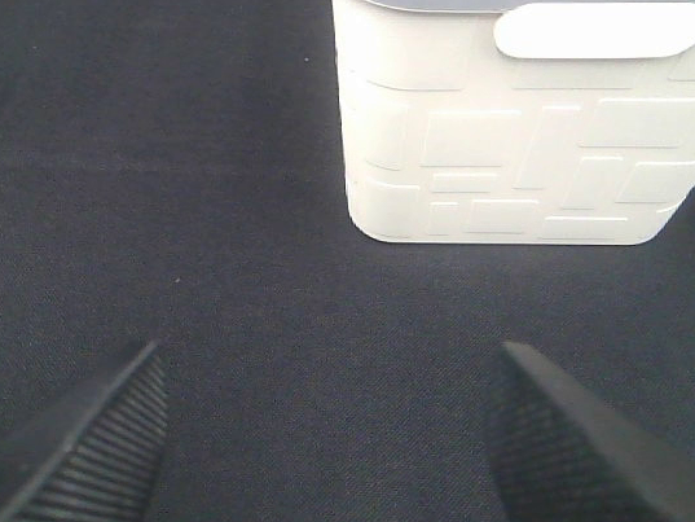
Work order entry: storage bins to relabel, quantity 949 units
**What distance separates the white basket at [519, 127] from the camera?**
around 350 millimetres

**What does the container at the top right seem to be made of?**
It seems to be made of molded plastic.

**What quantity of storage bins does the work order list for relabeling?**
949 units

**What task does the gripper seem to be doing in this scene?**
Possibly approaching a container

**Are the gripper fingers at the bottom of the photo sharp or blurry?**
Blurry

